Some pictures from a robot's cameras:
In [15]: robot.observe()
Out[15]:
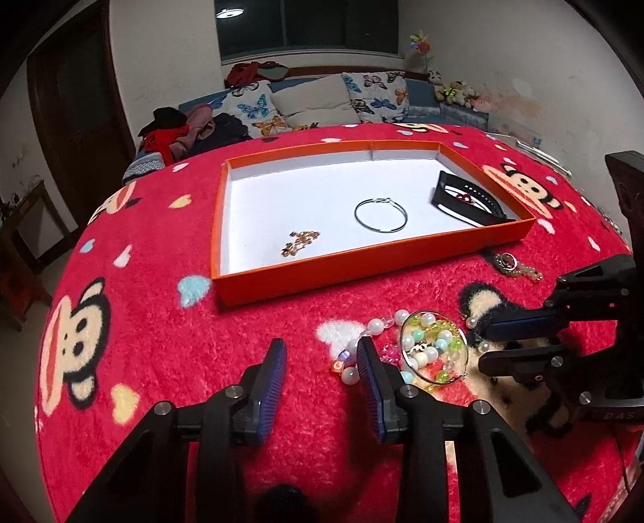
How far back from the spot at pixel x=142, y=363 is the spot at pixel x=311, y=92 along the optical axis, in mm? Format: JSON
{"result_mm": 1226}
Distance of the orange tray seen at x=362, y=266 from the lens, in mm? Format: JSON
{"result_mm": 158}
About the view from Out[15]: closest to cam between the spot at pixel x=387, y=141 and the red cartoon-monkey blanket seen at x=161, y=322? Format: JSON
{"result": "red cartoon-monkey blanket seen at x=161, y=322"}
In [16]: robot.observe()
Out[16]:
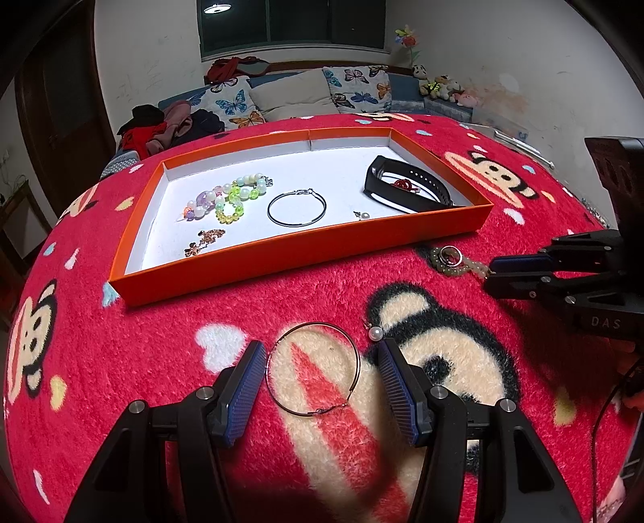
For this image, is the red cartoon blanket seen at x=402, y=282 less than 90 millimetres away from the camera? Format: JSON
{"result": false}
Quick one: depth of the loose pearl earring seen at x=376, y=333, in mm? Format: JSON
{"result_mm": 126}
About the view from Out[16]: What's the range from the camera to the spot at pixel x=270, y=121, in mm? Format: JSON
{"result_mm": 1367}
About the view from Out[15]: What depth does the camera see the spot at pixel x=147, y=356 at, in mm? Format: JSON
{"result_mm": 134}
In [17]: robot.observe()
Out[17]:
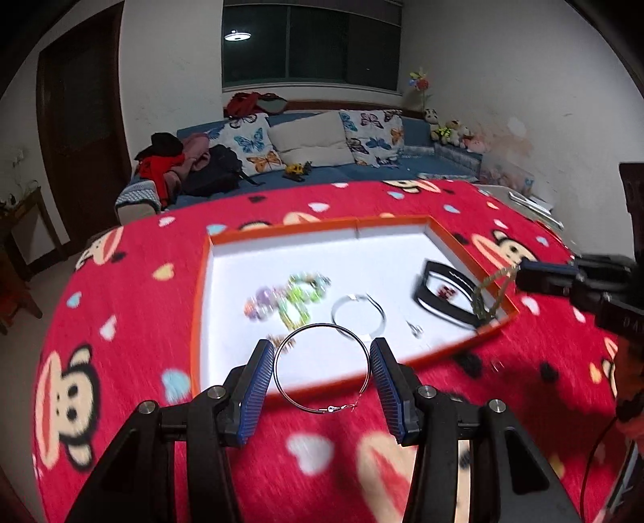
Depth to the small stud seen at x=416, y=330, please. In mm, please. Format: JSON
{"result_mm": 214}
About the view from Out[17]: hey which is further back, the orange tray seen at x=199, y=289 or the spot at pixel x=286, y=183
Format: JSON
{"result": "spot at pixel x=286, y=183"}
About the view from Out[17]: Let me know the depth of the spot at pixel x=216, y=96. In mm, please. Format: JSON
{"result_mm": 1314}
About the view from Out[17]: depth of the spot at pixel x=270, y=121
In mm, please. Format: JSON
{"result_mm": 1436}
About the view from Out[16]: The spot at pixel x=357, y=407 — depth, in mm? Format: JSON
{"result_mm": 106}
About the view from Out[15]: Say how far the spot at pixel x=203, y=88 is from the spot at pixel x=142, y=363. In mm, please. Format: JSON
{"result_mm": 1971}
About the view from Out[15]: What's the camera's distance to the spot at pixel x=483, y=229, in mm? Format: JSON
{"result_mm": 162}
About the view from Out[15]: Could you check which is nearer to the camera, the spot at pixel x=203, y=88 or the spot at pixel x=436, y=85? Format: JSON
{"result": "spot at pixel x=203, y=88"}
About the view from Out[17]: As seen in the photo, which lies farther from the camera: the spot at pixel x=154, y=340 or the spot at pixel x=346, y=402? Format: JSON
{"result": "spot at pixel x=154, y=340"}
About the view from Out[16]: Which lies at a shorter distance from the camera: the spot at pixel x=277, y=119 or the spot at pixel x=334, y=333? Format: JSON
{"result": "spot at pixel x=334, y=333"}
